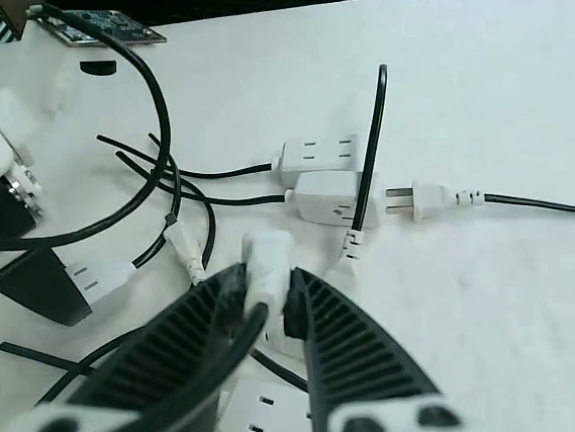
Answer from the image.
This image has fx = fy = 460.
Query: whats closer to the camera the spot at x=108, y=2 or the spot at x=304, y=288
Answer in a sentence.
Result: The spot at x=304, y=288 is nearer.
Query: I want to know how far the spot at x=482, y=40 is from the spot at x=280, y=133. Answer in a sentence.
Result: My estimate is 168 mm.
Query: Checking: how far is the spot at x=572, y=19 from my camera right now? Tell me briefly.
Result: 347 mm, roughly.
